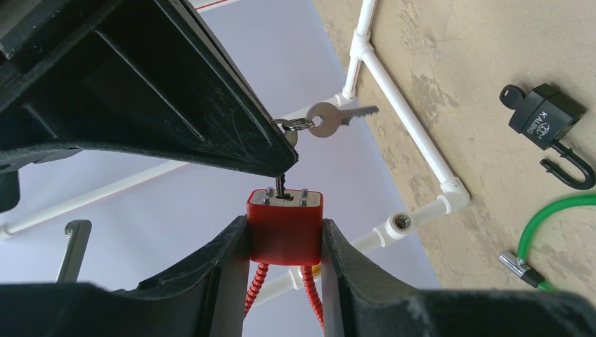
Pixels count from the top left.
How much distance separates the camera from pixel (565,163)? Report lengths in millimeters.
About 329 mm.
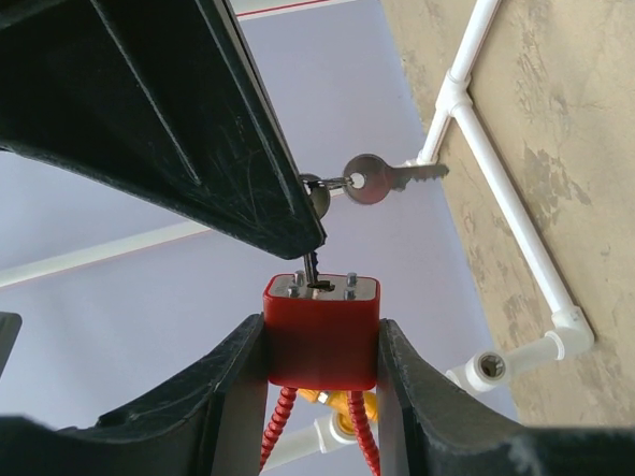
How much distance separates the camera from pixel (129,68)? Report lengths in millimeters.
About 115 mm.
